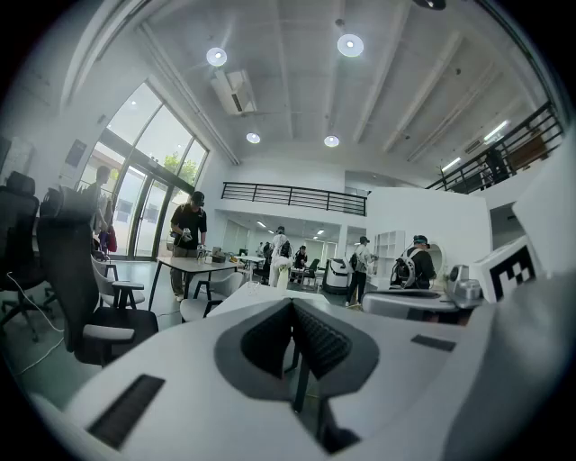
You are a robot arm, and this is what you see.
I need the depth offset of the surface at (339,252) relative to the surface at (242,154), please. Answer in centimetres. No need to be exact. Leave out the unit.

-120

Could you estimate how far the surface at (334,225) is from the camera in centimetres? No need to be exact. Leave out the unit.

498

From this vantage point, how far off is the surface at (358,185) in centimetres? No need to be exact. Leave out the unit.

613

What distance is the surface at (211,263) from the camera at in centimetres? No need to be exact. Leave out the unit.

173

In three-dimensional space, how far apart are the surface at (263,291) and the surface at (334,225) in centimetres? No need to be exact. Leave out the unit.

446

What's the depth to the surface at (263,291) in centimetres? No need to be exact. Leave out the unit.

102

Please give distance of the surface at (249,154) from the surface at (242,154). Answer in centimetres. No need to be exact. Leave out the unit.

38

